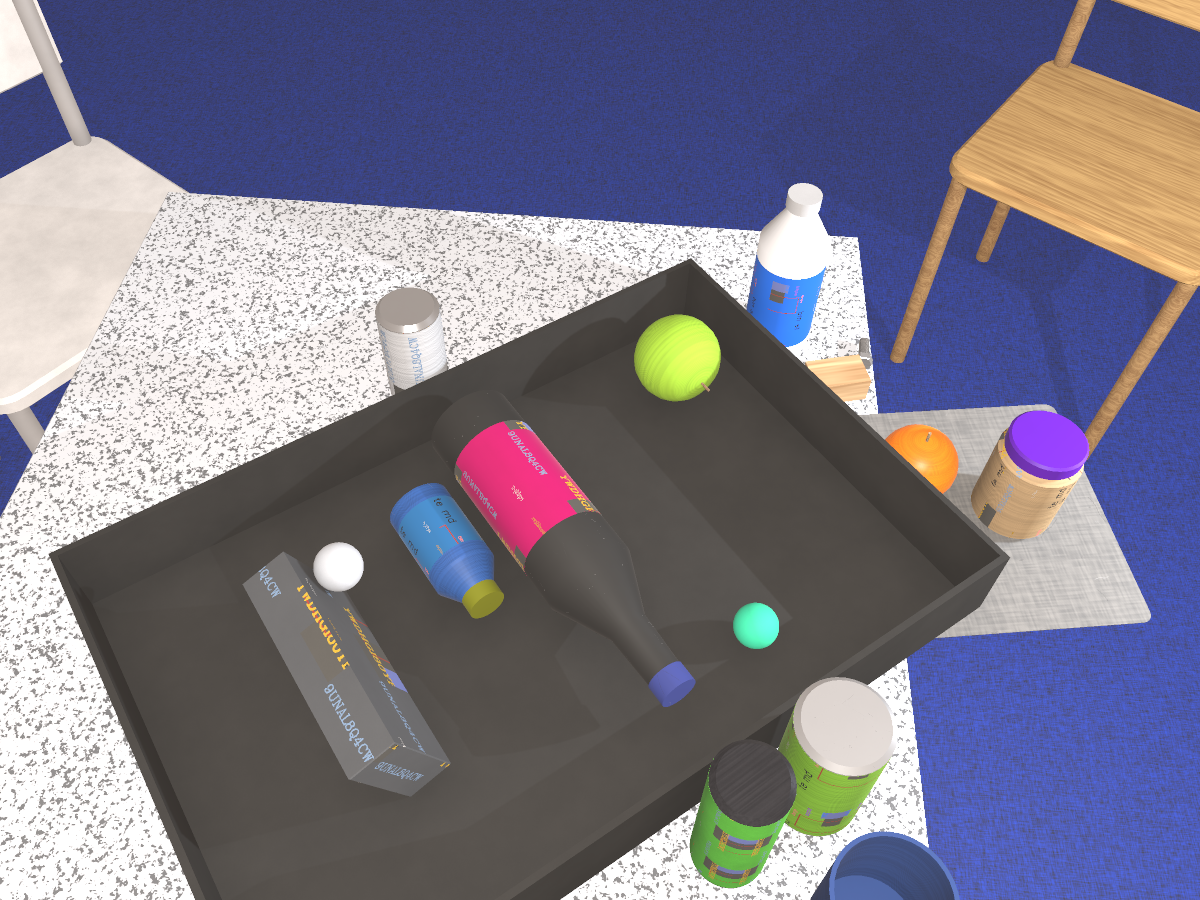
Query: Could you figure out which of the block located at [843, 376] and the bottle located at [447, 548] is farther away? Reply in plain English.
Result: I think the block.
Query: Could you figure out which of the can located at [741, 812] and the spot at [870, 299] is farther away? Reply in plain English.
Result: I think the spot at [870, 299].
Query: Could you figure out which of the spot at [724, 806] and the spot at [77, 463] is farther away? Reply in plain English.
Result: I think the spot at [77, 463].
Query: Could you figure out which of the spot at [574, 755] and the spot at [915, 66] is farther away? Reply in plain English.
Result: I think the spot at [915, 66].
Query: Could you figure out which of the spot at [863, 852] and the spot at [993, 477] is farther away? Reply in plain English.
Result: I think the spot at [993, 477].
